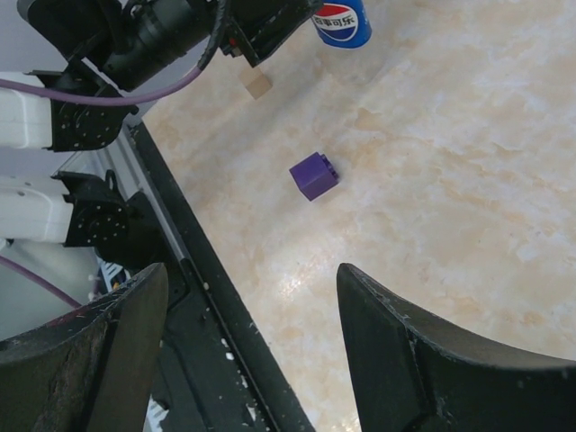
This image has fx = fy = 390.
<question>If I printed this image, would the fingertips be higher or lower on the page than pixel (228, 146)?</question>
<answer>lower</answer>
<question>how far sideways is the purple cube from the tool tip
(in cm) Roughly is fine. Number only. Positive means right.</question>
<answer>6</answer>
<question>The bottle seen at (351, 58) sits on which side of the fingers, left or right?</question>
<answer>right</answer>
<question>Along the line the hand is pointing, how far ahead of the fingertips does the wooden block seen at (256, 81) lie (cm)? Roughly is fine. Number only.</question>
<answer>41</answer>
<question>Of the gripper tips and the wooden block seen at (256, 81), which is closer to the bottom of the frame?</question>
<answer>the gripper tips</answer>
